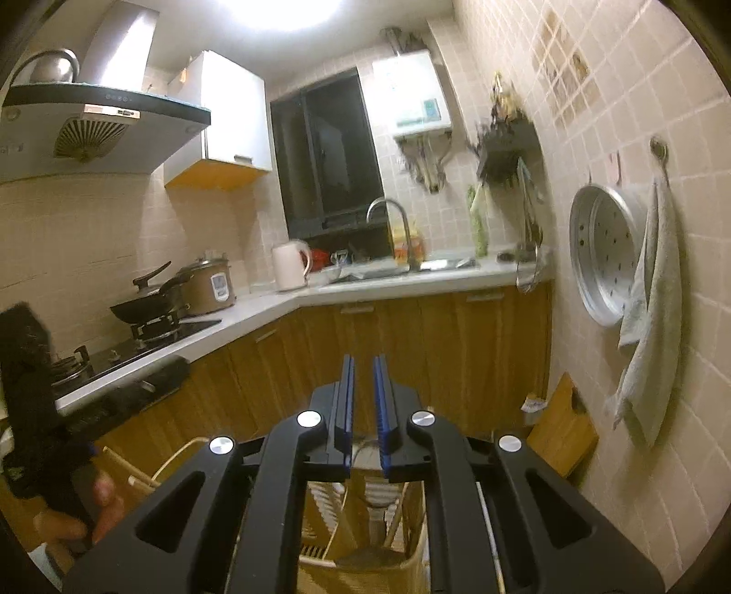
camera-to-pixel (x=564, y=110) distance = 428 mm
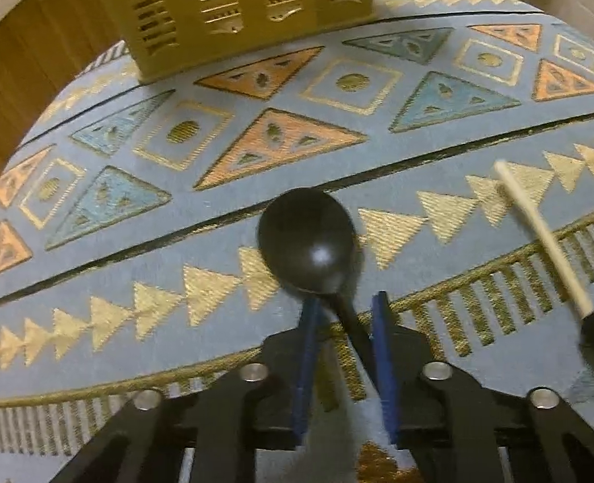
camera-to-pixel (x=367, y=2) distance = 203 mm
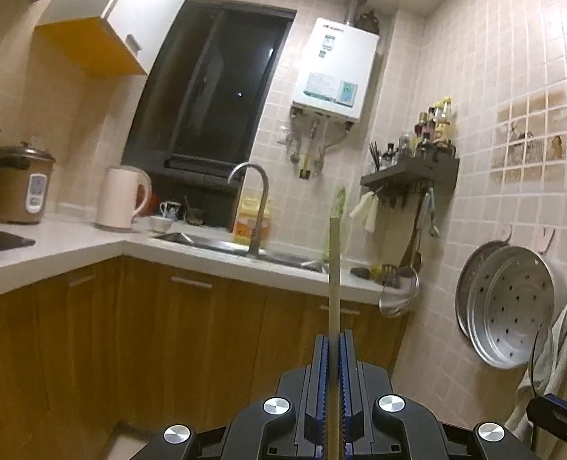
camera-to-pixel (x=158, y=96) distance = 1583 mm
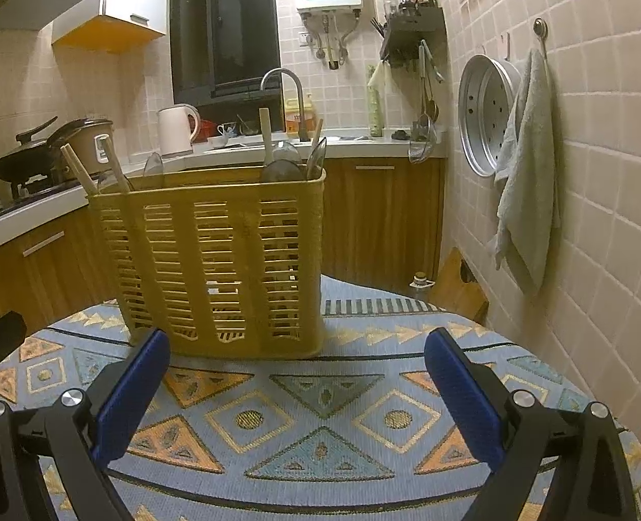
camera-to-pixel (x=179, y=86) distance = 1594 mm
